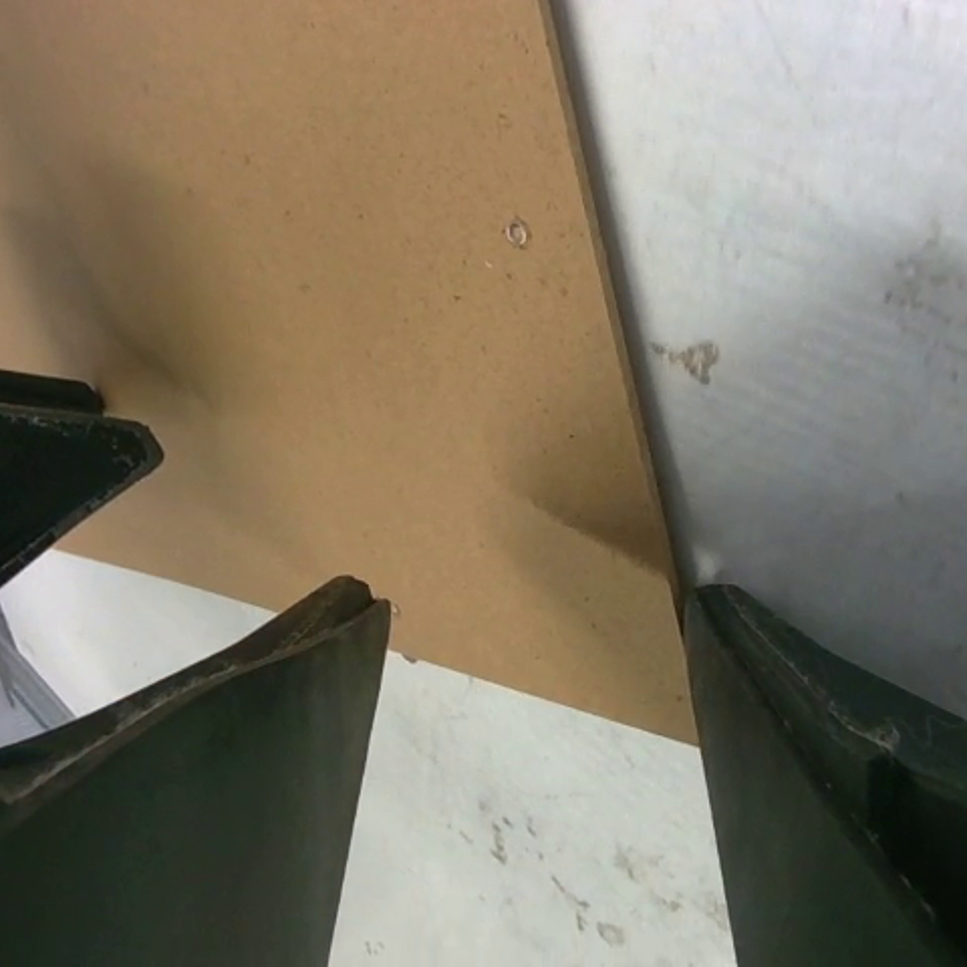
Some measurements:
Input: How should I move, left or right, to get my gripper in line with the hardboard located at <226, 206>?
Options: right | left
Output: left
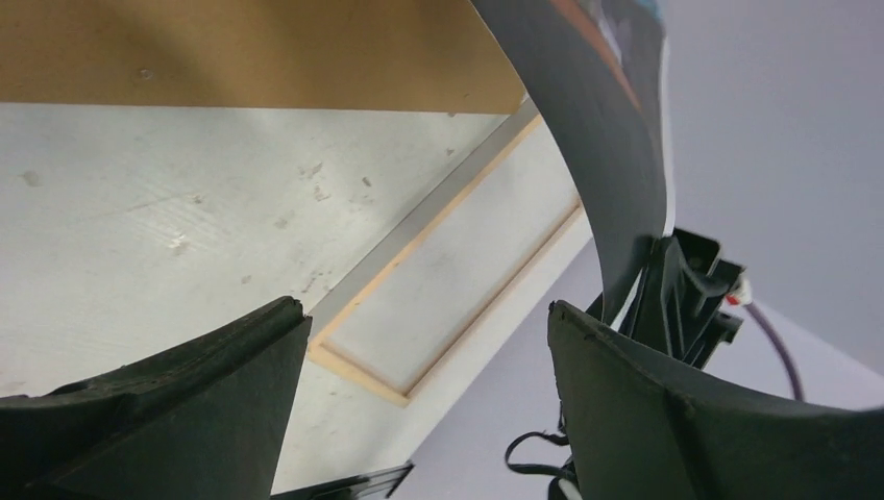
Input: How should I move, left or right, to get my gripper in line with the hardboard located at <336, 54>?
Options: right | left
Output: left
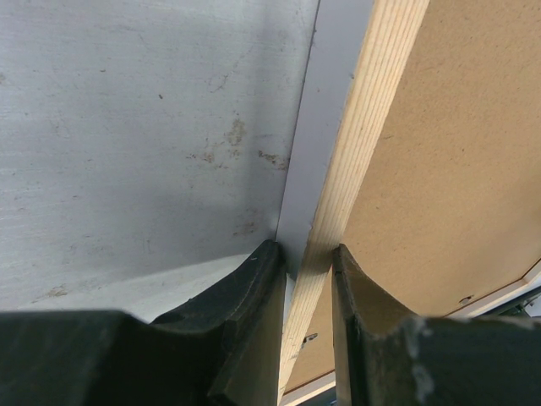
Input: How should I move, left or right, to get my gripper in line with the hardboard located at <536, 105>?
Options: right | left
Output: right
